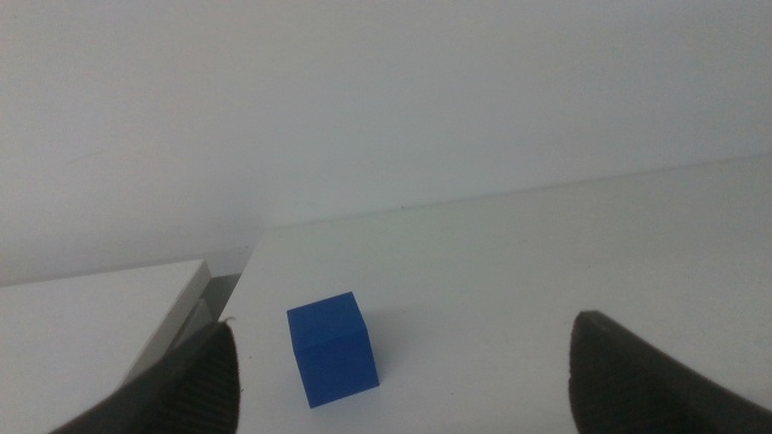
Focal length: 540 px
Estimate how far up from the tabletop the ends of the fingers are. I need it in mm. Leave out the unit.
191
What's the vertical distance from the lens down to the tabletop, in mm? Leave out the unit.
268
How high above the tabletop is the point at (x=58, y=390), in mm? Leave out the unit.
0
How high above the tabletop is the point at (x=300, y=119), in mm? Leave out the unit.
128
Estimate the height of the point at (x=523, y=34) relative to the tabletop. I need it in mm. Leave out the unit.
175
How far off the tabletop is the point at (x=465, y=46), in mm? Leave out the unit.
173
